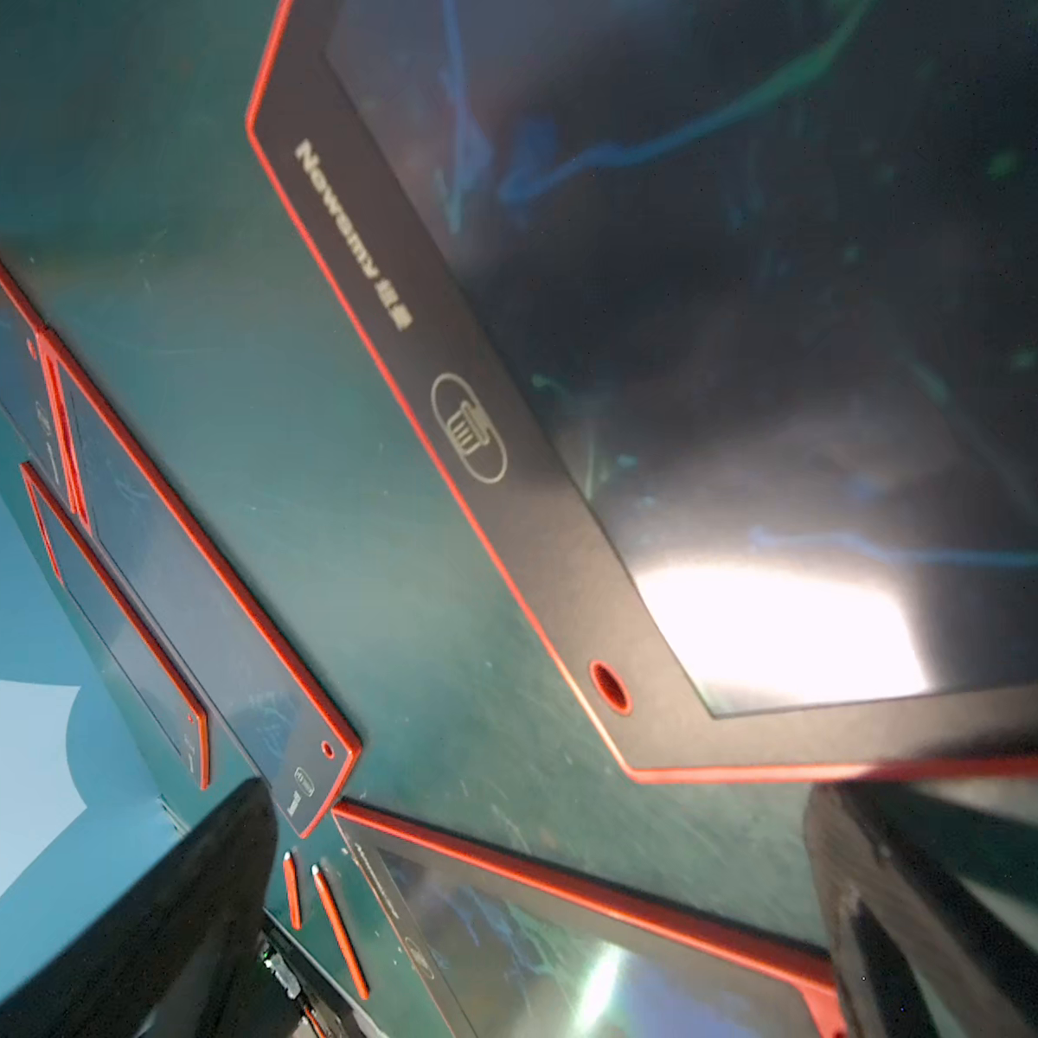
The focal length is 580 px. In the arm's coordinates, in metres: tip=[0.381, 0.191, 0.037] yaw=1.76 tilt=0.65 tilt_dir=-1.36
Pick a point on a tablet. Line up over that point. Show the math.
Tablet: at (852, 333)
Going straight down, the gripper lands at: (634, 723)
Offset right in the picture ≈ 0.021 m
Offset up in the picture ≈ 0.073 m
Picture right, in the arm's axes = (cos(yaw), sin(yaw)) = (cos(1.76), sin(1.76)) = (-0.188, 0.982)
Picture up, in the arm's axes = (-sin(yaw), cos(yaw)) = (-0.982, -0.188)
Move = offset right × picture right + offset up × picture up = 0.021 × (-0.188, 0.982) + 0.073 × (-0.982, -0.188) = (-0.076, 0.007) m
Goal = tip + move = (0.381, 0.191) + (-0.076, 0.007) = (0.305, 0.198) m
Length of the move = √((-0.076)² + 0.007²) = 0.076 m
Lined up already (within 0.02 m)? 0.076 ≥ 0.02, so no
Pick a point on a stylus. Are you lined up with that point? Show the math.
Stylus: at (322, 884)
Going straight down, the gripper lands at: (634, 723)
Offset right in the picture ≈ -0.176 m
Offset up in the picture ≈ -0.242 m
Picture right, in the arm's axes = (cos(yaw), sin(yaw)) = (cos(1.76), sin(1.76)) = (-0.188, 0.982)
Picture up, in the arm's axes = (-sin(yaw), cos(yaw)) = (-0.982, -0.188)
Move = offset right × picture right + offset up × picture up = -0.176 × (-0.188, 0.982) + (-0.242) × (-0.982, -0.188) = (0.271, -0.127) m
Goal = tip + move = (0.381, 0.191) + (0.271, -0.127) = (0.652, 0.064) m
Length of the move = √(0.271² + (-0.127)²) = 0.299 m
Lined up (within 0.02 m)? 0.299 ≥ 0.02, so no
